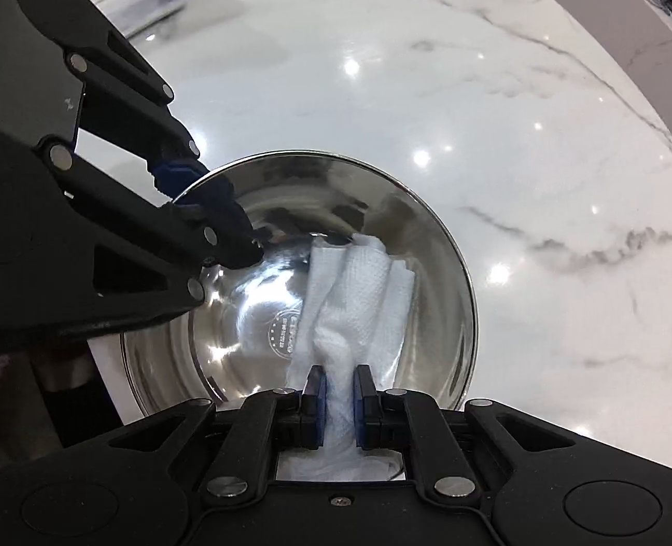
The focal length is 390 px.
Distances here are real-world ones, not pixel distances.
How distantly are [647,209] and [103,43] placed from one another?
1.240ft

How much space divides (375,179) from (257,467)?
0.356 feet

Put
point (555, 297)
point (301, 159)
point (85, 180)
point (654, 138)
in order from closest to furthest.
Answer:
1. point (85, 180)
2. point (301, 159)
3. point (555, 297)
4. point (654, 138)

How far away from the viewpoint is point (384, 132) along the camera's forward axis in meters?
0.231

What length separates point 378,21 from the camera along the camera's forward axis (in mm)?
266

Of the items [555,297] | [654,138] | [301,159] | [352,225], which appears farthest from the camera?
[654,138]

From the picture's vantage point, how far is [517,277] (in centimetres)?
21.4

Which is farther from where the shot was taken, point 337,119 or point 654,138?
point 654,138

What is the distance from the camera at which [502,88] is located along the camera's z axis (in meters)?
0.261

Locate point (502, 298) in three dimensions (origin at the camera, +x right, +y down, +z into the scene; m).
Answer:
(0.096, 0.014, 0.209)

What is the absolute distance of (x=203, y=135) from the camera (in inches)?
8.52

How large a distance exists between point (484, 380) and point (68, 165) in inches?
8.07

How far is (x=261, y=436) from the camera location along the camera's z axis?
0.238 ft

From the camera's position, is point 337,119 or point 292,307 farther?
point 337,119

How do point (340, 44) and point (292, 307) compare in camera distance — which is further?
point (340, 44)

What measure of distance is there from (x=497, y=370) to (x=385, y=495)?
16.5 cm

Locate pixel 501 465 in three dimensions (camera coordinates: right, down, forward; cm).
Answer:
(3.1, 3.6, 6.2)

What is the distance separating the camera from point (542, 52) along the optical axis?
28.9 centimetres

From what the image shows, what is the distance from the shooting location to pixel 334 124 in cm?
22.9

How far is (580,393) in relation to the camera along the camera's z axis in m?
0.198

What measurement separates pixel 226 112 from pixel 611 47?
1331 millimetres

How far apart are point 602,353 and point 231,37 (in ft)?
1.127

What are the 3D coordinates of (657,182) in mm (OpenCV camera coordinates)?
(301, -88, 265)
